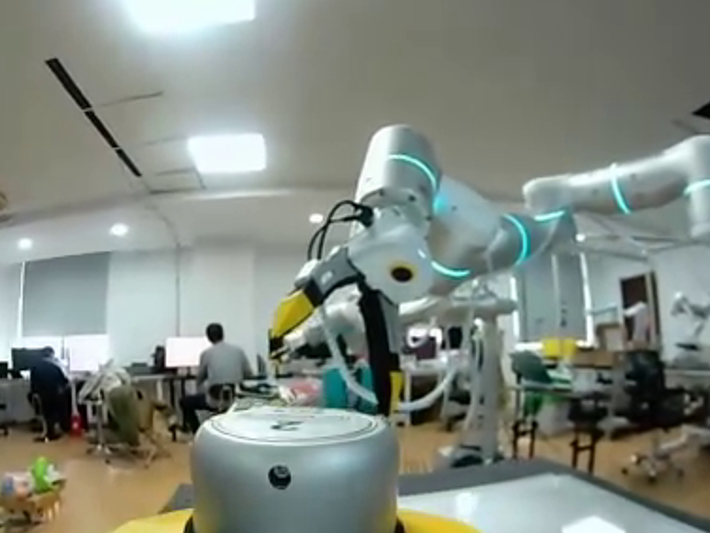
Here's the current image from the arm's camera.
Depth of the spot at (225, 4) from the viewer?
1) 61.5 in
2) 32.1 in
1
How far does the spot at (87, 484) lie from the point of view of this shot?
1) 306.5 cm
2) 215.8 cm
2
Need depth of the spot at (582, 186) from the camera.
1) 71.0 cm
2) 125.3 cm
1
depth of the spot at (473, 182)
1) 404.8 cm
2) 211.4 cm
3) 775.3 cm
1
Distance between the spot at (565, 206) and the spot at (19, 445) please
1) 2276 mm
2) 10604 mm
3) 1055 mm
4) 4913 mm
4
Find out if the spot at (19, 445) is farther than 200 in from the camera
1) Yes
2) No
2
